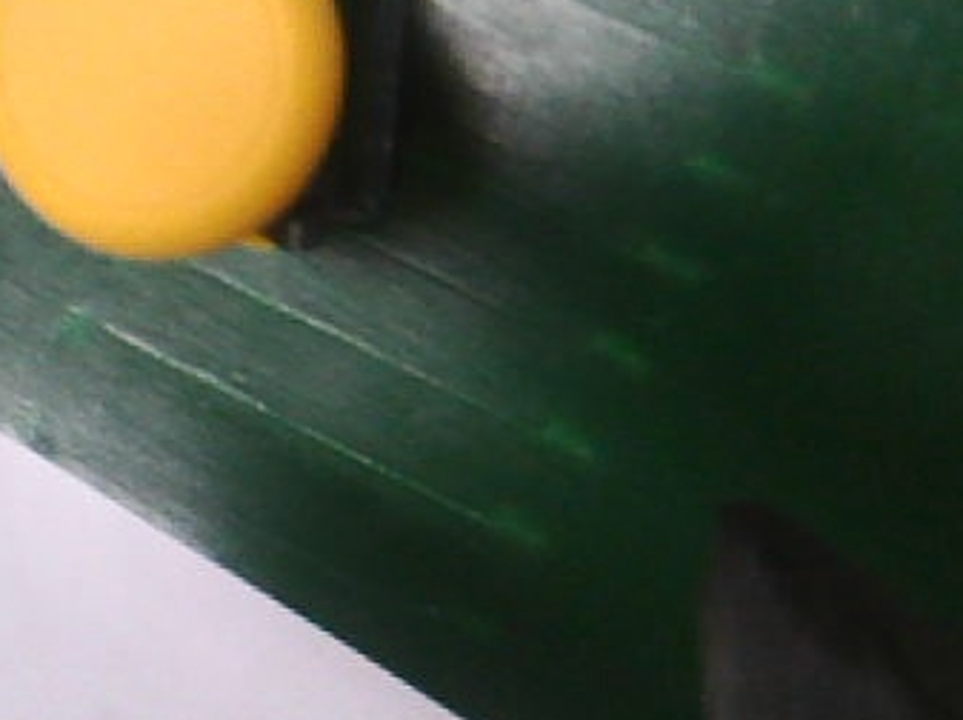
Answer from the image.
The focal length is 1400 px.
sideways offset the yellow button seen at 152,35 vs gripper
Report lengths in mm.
The sideways correction needed to align the end effector with the yellow button seen at 152,35 is 15 mm left.
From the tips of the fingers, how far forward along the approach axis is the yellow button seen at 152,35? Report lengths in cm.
The axial distance from the jaws to the yellow button seen at 152,35 is 3.6 cm.
